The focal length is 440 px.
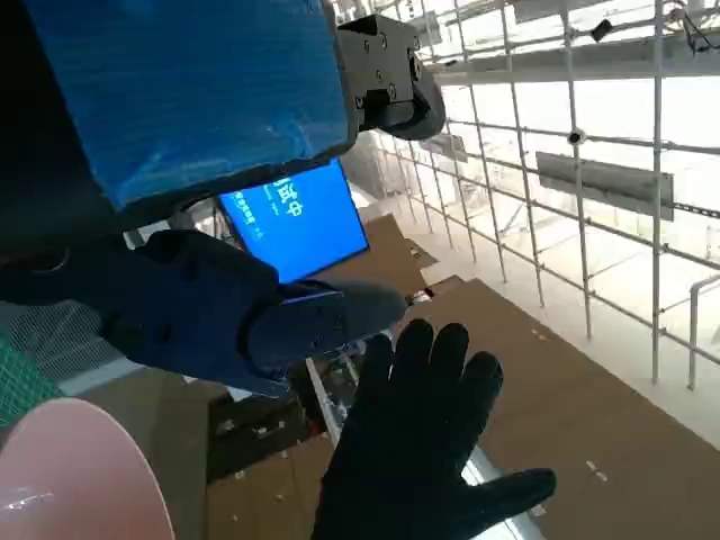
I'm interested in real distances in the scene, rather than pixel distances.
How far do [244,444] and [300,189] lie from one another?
244.7 centimetres

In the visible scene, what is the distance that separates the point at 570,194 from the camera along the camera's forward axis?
11.798 feet

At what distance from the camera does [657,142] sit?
2.741m

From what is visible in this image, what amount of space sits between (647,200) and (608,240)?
499 millimetres

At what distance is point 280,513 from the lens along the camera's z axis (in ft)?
8.465

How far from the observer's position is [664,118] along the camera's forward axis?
2651 millimetres

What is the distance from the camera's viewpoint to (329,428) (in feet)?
10.373

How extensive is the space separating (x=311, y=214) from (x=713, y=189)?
254.4 cm

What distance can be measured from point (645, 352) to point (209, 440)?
3220 millimetres

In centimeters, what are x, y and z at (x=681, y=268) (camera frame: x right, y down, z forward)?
(214.2, -3.0, 290.0)

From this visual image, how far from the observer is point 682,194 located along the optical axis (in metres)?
2.729

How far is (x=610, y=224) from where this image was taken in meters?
3.342

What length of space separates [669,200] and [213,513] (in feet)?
11.449

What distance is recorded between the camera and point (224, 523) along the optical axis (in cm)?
258.8

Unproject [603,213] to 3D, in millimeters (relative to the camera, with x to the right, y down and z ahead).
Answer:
(1880, -458, 3364)

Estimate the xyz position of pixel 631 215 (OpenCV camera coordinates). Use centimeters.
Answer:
(195.8, -41.2, 313.8)

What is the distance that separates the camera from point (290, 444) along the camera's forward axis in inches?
120.89
